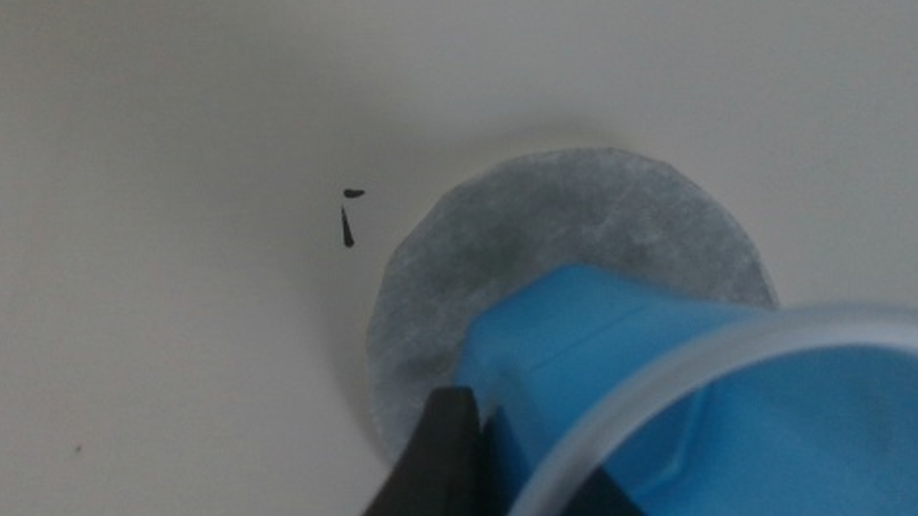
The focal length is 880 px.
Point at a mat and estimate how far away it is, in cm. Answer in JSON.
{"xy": [567, 251], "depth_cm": 18.7}
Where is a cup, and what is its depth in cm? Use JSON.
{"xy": [761, 445], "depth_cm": 15.2}
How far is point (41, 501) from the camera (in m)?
0.185
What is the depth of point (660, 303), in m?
0.165
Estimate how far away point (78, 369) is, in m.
0.187
